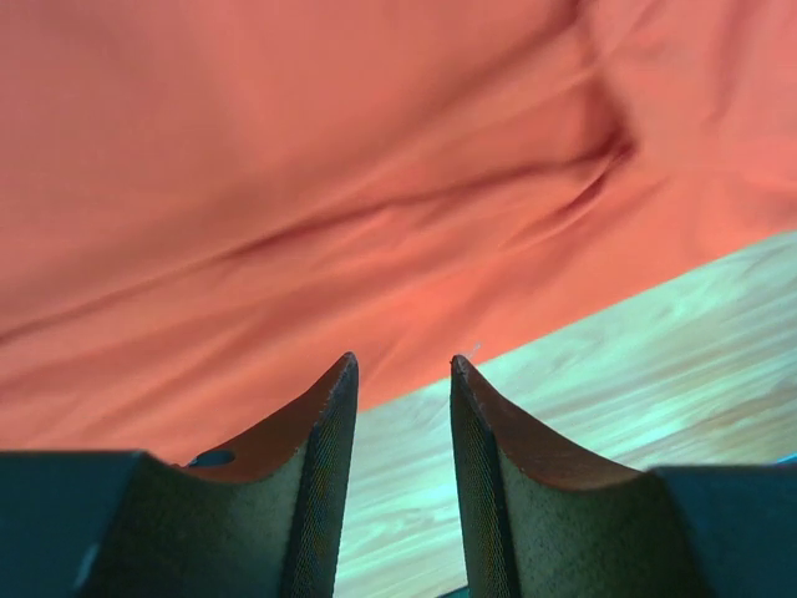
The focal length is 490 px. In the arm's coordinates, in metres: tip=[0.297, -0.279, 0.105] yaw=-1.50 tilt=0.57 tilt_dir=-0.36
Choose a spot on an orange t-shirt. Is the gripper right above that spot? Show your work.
Orange t-shirt: pixel (311, 187)
Where the gripper would land: (354, 280)
Error right in the image ≈ -0.017 m
Error up in the image ≈ 0.044 m
Image right, in the arm's axes = (cos(yaw), sin(yaw)) = (cos(-1.50), sin(-1.50)) = (0.071, -0.997)
Image up, in the arm's axes = (-sin(yaw), cos(yaw)) = (0.997, 0.071)
Move = error right * image right + error up * image up = -0.017 * (0.071, -0.997) + 0.044 * (0.997, 0.071) = (0.043, 0.020) m
New position = tip + move = (0.297, -0.279) + (0.043, 0.020) = (0.340, -0.259) m
Distance to move = sqrt(0.043^2 + 0.020^2) = 0.047 m
Lined up (within 0.02 m)? 0.047 >= 0.02, so no
